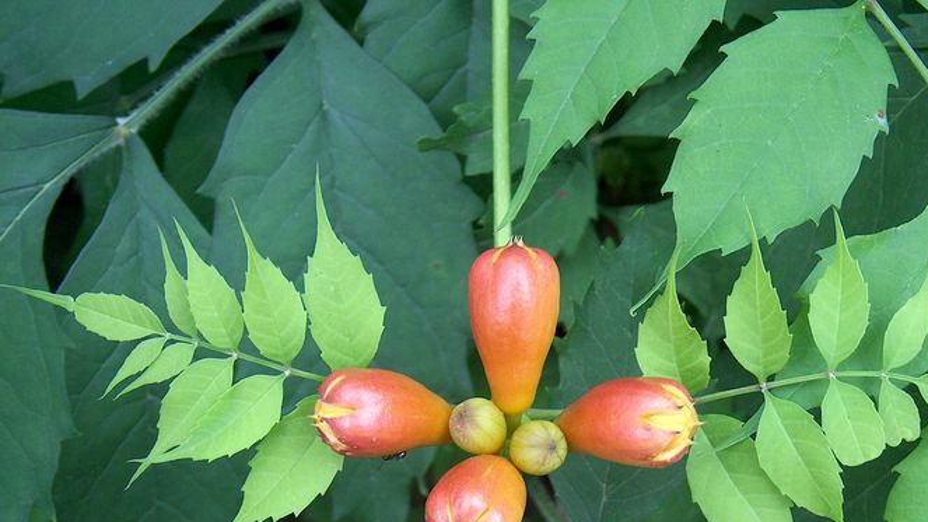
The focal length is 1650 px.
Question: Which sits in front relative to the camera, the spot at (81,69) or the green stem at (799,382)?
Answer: green stem at (799,382)

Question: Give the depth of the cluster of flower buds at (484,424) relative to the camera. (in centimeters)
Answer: 24.2

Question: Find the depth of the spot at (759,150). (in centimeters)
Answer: 24.6

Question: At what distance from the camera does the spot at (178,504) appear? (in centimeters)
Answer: 31.3

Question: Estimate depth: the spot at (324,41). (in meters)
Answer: 0.311

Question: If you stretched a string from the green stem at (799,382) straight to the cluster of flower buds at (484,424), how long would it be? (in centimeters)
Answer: 4.7

